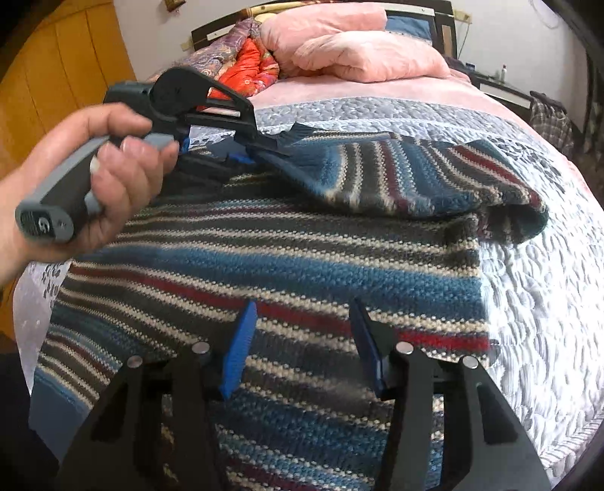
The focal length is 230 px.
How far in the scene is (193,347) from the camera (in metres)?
0.07

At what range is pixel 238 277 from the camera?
177 millimetres

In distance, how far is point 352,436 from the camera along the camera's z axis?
0.303ft

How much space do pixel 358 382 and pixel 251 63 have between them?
1016 mm

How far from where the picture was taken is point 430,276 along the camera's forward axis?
14.0 centimetres

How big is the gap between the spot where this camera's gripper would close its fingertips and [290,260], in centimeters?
5.5

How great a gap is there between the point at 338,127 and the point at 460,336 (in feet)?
1.24

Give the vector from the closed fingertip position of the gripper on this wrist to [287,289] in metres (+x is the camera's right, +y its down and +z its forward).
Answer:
(-0.012, -0.008, 0.030)

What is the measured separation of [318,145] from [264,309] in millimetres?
218

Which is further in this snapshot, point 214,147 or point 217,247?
point 214,147

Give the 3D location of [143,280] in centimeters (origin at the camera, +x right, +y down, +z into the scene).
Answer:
(-16.4, 3.2, 19.4)

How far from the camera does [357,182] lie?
0.669 feet

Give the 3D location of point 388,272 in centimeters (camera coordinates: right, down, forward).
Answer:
(5.8, 1.7, 15.0)

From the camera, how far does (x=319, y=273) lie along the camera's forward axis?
0.16 metres

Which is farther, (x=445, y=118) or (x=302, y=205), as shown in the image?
(x=445, y=118)

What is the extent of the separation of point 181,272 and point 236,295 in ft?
0.22

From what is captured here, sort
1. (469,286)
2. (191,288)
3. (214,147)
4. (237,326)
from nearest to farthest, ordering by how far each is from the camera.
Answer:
(237,326), (469,286), (191,288), (214,147)

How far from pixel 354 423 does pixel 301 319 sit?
0.07 m

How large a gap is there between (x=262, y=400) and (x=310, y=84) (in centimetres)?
84.1

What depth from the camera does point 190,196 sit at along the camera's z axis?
0.27m

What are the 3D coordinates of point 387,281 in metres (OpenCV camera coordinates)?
(0.056, 0.022, 0.146)

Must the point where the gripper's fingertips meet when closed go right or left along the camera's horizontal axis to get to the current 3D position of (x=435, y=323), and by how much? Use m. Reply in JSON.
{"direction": "right", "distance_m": 0.079}

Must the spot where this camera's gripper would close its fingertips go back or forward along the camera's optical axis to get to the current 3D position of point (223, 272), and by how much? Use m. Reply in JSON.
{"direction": "forward", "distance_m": 0.055}

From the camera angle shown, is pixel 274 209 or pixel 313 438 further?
pixel 274 209

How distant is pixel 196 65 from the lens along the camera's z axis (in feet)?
1.81

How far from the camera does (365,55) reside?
50.3 cm

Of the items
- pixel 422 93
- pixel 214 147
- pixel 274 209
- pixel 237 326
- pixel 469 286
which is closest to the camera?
pixel 237 326
